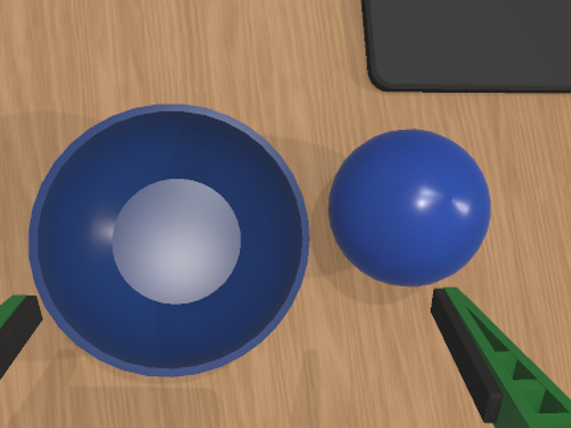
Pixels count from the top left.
measured distance the phone at (485, 27) to the bowl at (168, 240) = 19.7 cm
the ball at (410, 207) / the surface at (49, 37) distance = 17.3 cm
less depth (the phone at (485, 27) vs the surface at (236, 147)) = The surface at (236, 147)
deeper of the ball at (410, 207) and the bowl at (168, 240) = The bowl
